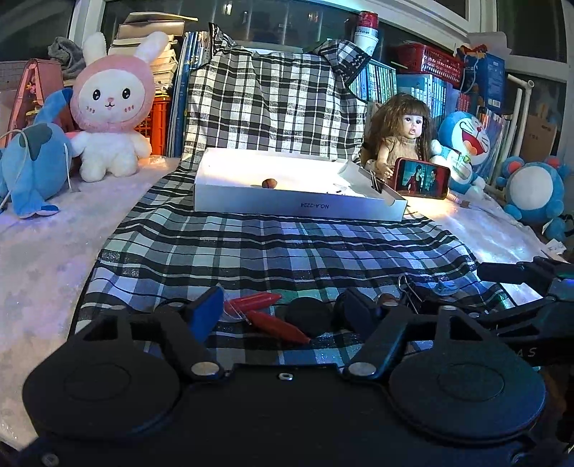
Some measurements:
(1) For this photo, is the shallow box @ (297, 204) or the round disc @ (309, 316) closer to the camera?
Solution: The round disc is in front.
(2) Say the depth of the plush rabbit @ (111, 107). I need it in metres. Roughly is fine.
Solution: I'd say 0.35 metres.
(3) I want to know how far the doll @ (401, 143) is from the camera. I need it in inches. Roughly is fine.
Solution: Maybe 22 inches.
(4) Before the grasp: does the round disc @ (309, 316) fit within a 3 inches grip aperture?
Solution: Yes
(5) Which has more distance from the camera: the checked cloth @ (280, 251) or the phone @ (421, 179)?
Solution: It's the phone.
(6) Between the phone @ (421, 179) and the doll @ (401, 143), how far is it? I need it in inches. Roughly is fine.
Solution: About 4 inches apart.
